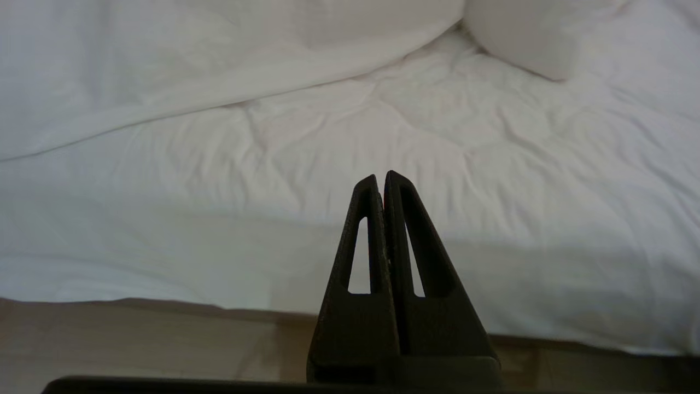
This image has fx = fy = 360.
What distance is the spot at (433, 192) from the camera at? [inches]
18.1 in

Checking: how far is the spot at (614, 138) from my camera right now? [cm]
55.0 cm

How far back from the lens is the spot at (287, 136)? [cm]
47.7 cm

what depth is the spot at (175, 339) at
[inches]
33.2 in

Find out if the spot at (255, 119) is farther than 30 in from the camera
No

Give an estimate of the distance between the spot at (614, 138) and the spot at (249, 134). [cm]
55.1 cm

